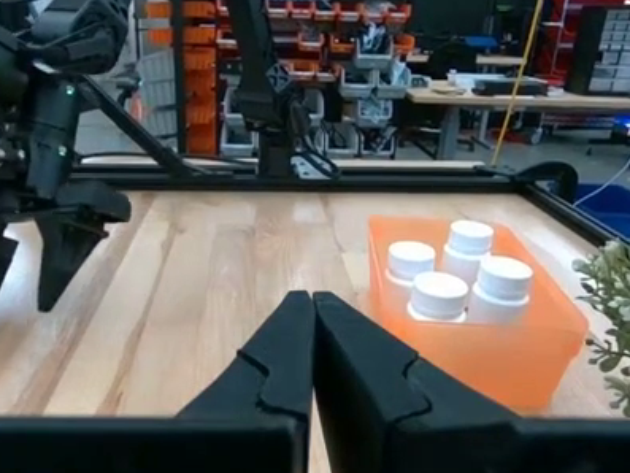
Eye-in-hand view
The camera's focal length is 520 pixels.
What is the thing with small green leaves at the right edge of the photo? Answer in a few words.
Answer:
A leafy plant, real or artificial
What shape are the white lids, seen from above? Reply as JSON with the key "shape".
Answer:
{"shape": "round"}
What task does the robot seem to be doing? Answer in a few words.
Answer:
Possibly handling or packing white-capped containers
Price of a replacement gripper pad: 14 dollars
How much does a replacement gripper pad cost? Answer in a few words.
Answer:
14 dollars
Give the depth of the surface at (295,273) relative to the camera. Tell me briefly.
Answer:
The distance between the lens and the surface at (295,273) is 502 mm.
